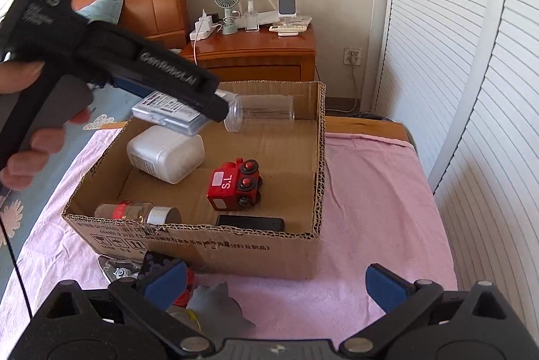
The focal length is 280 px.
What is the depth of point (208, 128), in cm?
39.3
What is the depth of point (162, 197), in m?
0.304
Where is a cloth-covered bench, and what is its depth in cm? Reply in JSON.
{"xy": [380, 205], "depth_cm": 30.2}
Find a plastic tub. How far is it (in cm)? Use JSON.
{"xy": [166, 155], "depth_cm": 28.3}
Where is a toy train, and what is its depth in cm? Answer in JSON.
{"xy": [237, 185], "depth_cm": 27.3}
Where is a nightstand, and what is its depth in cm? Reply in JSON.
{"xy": [257, 52], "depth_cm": 80.2}
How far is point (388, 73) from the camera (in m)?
1.044
